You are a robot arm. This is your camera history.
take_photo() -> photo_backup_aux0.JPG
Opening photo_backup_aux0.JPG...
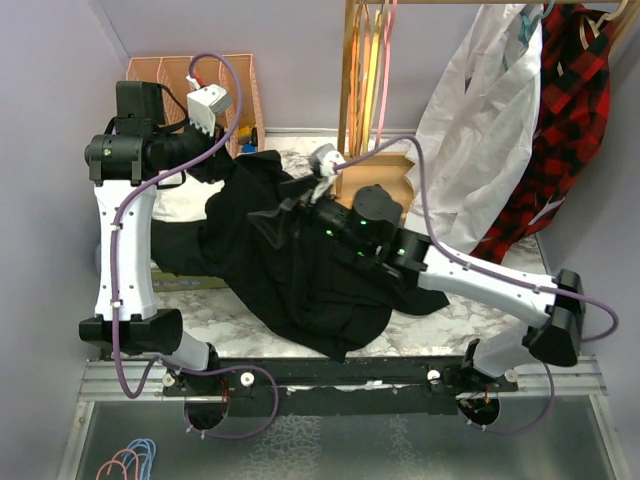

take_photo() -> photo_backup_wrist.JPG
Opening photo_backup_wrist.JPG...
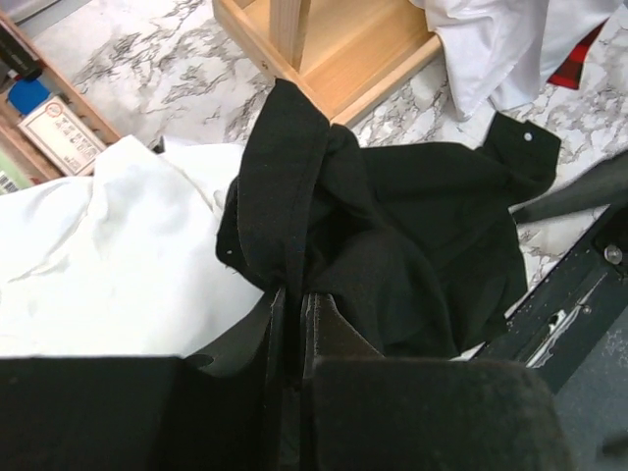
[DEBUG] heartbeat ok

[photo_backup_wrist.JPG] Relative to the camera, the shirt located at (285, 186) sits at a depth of 15 cm.
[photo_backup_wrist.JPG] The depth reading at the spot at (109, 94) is 50 cm.
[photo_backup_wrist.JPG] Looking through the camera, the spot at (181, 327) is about 32 cm away.
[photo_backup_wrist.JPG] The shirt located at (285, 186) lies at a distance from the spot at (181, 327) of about 22 cm.
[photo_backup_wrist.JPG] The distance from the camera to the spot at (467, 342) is 48 cm.
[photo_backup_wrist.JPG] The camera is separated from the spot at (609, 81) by 63 cm.
